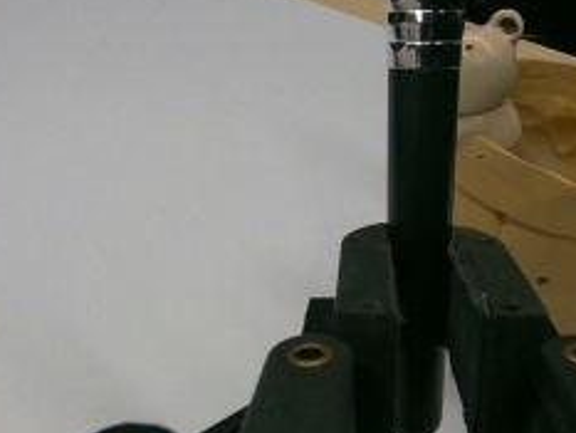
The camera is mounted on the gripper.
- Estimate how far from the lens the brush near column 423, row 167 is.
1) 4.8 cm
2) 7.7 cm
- 2
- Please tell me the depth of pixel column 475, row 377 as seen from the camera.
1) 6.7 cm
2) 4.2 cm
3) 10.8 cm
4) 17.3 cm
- 1
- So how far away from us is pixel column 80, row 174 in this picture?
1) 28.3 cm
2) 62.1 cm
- 1
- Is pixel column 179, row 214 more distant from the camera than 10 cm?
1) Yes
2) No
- 1
